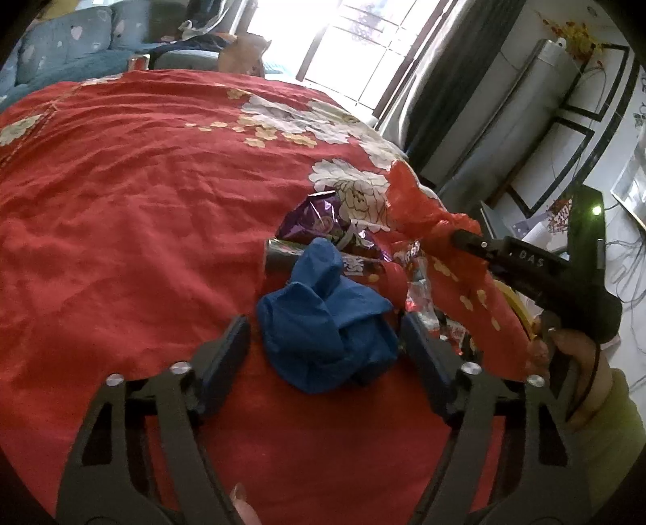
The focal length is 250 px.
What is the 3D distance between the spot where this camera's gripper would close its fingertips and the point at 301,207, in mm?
69

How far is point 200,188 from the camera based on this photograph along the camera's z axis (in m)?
0.159

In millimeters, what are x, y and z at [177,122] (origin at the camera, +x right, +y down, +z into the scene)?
(-153, -142, 202)

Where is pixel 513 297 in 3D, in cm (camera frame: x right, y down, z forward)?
(41.0, 8.6, 41.4)

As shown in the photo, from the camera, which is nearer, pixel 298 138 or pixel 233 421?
pixel 233 421

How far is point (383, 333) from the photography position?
11.4cm

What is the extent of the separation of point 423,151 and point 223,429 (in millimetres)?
2083

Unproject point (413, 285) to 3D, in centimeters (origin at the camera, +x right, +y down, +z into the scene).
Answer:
(6.0, 1.9, 15.7)

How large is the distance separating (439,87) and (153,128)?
185.8 cm

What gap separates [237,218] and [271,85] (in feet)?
1.405

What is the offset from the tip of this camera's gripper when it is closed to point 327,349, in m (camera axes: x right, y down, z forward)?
(0.002, 0.003, -0.033)

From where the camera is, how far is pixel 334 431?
0.099m

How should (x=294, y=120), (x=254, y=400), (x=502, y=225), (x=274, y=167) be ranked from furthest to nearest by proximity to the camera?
(x=502, y=225), (x=294, y=120), (x=274, y=167), (x=254, y=400)

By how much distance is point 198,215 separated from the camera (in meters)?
0.146

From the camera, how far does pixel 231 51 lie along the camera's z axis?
57.8 centimetres

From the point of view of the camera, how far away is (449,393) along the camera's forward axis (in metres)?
0.065

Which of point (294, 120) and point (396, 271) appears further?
point (294, 120)

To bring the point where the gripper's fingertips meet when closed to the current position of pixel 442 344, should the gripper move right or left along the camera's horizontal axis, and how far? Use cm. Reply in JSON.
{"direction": "right", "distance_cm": 4.9}

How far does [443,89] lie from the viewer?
1.321 metres

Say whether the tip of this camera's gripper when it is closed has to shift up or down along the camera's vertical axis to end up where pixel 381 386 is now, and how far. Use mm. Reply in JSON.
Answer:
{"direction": "down", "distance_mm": 38}

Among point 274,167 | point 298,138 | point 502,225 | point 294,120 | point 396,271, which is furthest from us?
point 502,225

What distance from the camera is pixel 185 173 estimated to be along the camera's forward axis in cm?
16.1

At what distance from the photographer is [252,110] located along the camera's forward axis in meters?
0.300

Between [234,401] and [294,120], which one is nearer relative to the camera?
[234,401]

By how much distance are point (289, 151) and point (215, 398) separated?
0.234 m

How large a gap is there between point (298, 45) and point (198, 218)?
2.446 meters

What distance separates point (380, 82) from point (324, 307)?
91.43 inches
